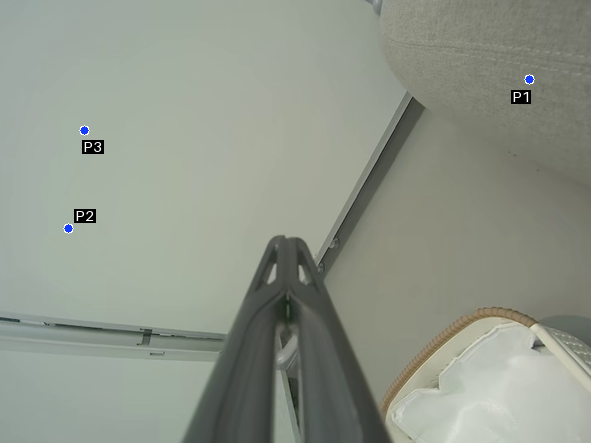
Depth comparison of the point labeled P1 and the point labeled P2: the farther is the point labeled P2.
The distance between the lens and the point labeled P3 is 533 millimeters.
